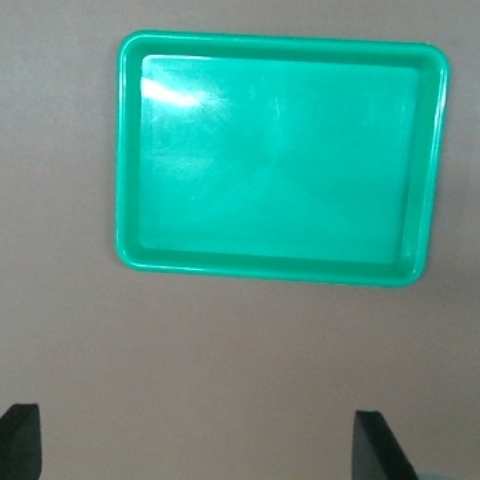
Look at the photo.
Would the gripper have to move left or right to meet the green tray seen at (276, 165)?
Right, as far as I can tell.
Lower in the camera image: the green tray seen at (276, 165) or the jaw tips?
The jaw tips are lower in the camera image.
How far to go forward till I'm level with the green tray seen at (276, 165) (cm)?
Close to 42.8 cm.
